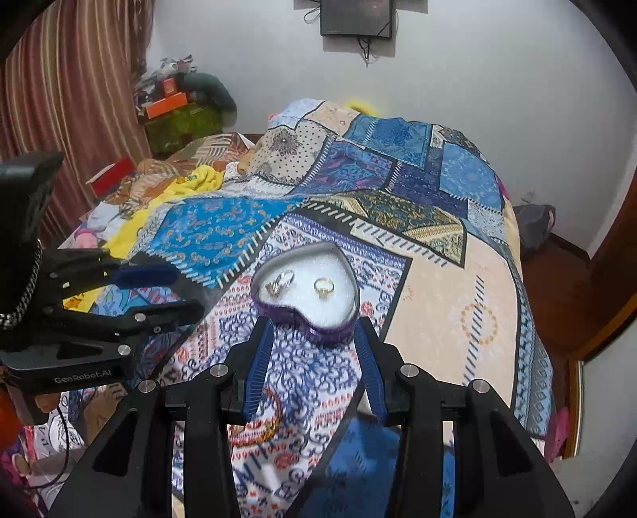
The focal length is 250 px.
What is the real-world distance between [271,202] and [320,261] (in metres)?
0.171

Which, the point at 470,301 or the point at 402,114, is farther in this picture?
the point at 402,114

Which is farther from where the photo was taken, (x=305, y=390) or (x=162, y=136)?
(x=162, y=136)

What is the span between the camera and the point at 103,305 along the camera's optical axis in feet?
0.754

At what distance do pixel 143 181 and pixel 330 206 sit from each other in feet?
2.962

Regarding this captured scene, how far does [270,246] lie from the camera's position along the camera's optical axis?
0.295 meters

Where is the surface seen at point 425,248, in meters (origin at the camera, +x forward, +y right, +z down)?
(0.294, 0.149, -0.019)

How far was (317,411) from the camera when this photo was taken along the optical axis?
16.5 centimetres

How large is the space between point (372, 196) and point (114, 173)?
1.273 metres

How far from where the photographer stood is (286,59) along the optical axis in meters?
1.137

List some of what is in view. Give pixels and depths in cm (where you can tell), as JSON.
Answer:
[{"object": "purple heart-shaped jewelry box", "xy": [310, 328], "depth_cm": 20.2}, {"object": "patchwork bedspread", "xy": [418, 223], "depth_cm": 31.7}, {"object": "silver stone ring", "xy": [280, 281]}, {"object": "gold ring", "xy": [324, 285]}, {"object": "curtain", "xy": [59, 99]}]

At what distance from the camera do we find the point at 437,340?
217 millimetres

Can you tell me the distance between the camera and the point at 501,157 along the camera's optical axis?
3.429 feet

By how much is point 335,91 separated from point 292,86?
28.3 cm

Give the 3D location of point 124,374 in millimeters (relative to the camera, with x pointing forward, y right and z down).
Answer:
(84, -90, 53)

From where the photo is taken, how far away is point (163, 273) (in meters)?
0.172

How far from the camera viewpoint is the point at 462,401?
0.200 ft

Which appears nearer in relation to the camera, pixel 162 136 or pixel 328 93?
pixel 328 93
